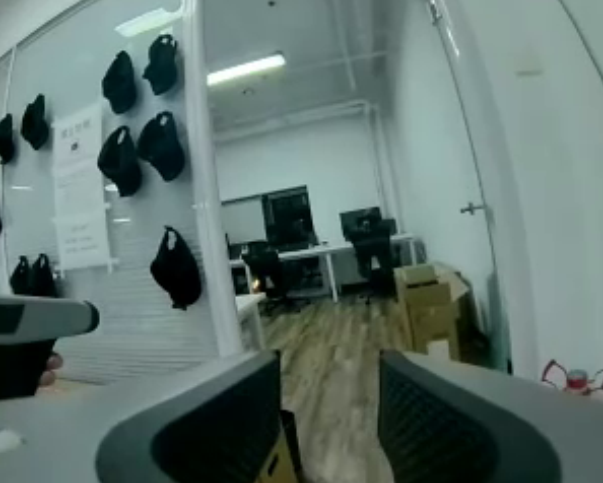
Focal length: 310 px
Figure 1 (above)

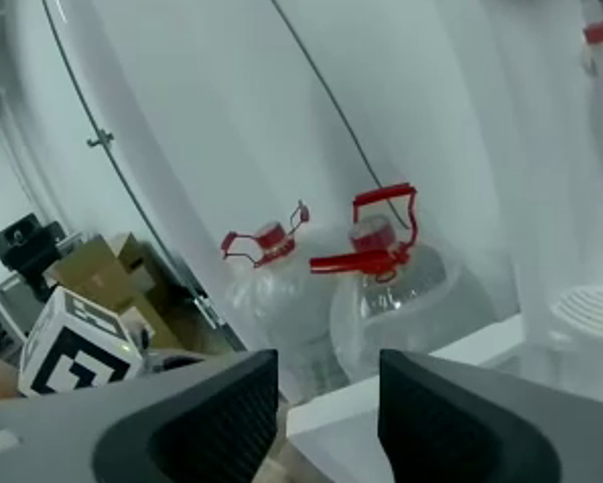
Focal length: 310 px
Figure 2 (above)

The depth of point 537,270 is 22 centimeters.
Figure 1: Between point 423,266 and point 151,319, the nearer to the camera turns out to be point 151,319.
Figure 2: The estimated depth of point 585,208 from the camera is 18 centimeters.
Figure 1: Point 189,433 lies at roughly 7 centimeters from the camera.
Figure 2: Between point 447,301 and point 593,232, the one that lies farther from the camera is point 447,301.
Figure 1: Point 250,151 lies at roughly 426 centimeters from the camera.
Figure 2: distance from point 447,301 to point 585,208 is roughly 20 centimeters
